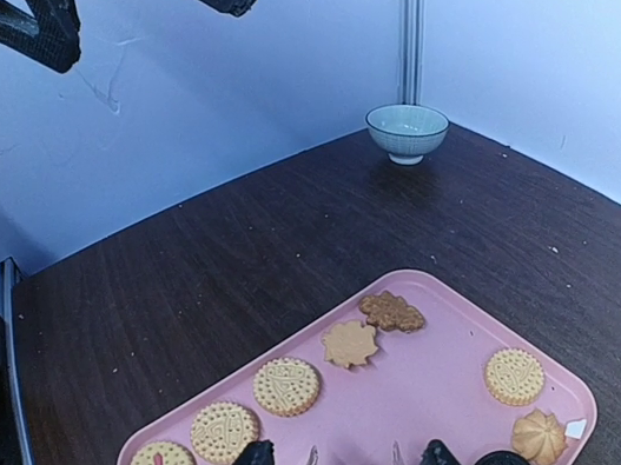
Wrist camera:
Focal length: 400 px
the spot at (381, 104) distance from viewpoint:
0.696 m.
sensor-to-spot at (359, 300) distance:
0.338 m.
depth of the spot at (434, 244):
0.400 m.
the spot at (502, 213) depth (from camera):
0.432 m.
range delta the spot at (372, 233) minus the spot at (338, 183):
-0.084 m.
